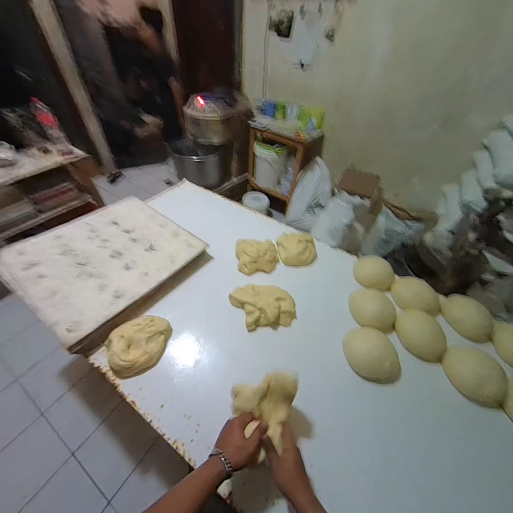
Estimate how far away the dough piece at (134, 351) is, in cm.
71.7
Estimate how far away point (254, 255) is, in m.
0.969
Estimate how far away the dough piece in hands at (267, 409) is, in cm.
54.1
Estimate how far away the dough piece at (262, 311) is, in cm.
83.5
